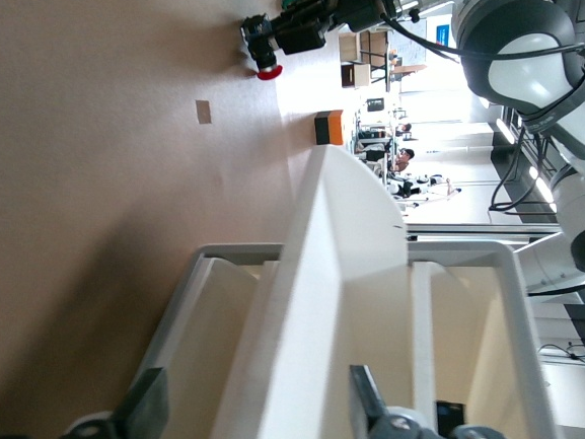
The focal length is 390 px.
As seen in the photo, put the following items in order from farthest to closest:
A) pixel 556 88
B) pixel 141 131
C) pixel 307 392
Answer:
1. pixel 556 88
2. pixel 141 131
3. pixel 307 392

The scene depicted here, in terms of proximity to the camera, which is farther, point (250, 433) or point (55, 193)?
point (55, 193)

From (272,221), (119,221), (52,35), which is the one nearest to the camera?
(52,35)

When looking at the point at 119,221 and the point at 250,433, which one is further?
the point at 119,221

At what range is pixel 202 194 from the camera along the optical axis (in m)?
0.413

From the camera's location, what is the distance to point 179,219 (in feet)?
1.213

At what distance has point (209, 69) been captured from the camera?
1.419ft

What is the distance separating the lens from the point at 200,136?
410mm

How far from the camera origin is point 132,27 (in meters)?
0.308

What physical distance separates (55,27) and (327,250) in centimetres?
21.8

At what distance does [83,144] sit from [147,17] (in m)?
0.139

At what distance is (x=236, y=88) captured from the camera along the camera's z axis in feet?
1.648

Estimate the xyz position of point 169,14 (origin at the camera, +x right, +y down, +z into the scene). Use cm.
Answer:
(-11.2, -18.6, 35.9)

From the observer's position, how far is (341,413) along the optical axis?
0.282m

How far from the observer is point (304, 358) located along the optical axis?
0.208 meters

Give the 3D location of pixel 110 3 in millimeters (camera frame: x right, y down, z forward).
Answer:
(-132, -156, 283)

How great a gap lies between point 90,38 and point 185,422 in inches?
11.70

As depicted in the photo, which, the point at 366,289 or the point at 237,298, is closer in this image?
the point at 366,289

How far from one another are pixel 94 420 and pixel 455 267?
301mm

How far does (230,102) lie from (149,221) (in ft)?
0.723

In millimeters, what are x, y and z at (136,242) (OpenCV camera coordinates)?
(-124, 19, 307)

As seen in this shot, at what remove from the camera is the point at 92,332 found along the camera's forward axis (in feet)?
0.853

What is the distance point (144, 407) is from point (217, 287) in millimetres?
260
